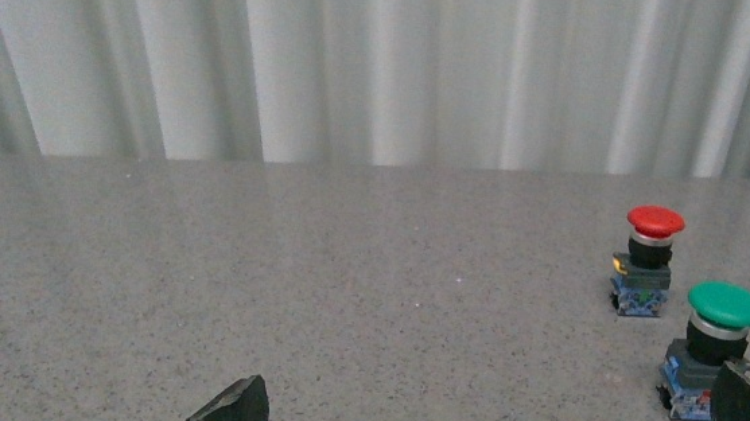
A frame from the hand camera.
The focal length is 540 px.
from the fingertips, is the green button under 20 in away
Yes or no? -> yes
